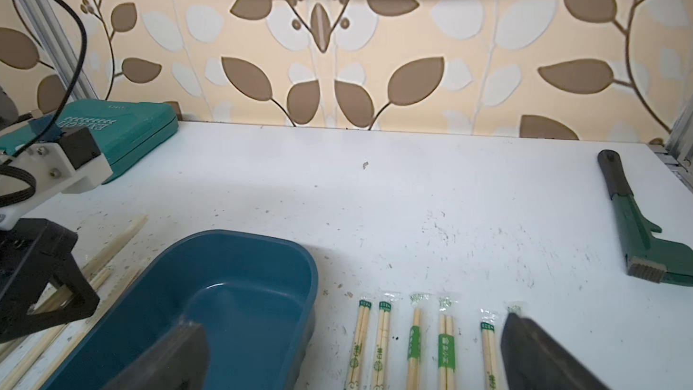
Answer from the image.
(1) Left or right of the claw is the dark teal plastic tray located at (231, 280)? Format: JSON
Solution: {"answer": "left"}
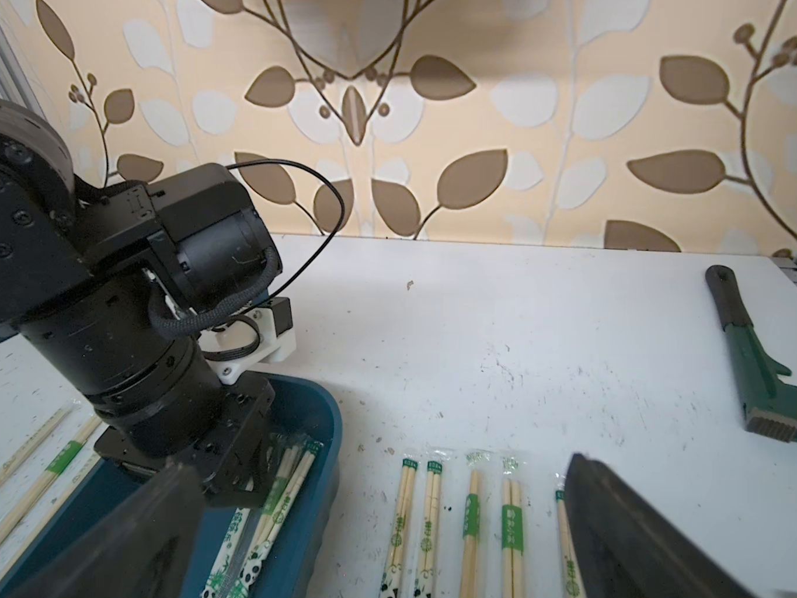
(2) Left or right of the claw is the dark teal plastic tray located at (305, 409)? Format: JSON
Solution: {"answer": "left"}
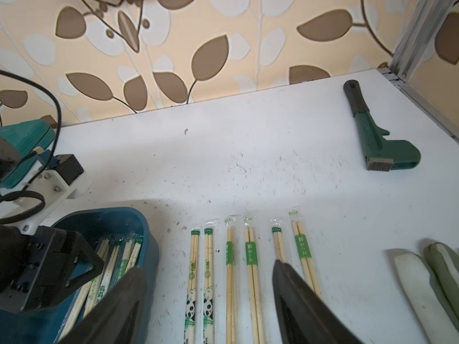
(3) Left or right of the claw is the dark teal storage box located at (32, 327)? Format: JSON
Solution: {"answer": "left"}
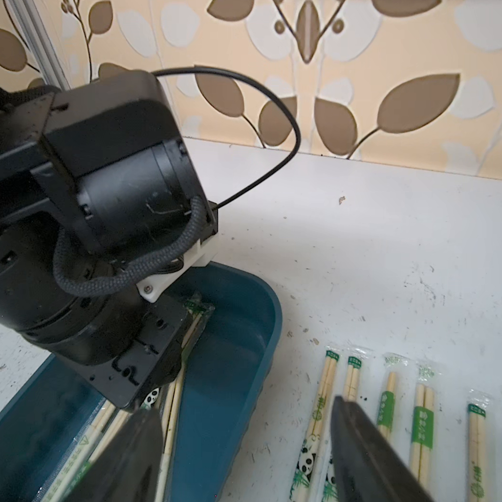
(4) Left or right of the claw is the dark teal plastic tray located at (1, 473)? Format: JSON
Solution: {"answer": "left"}
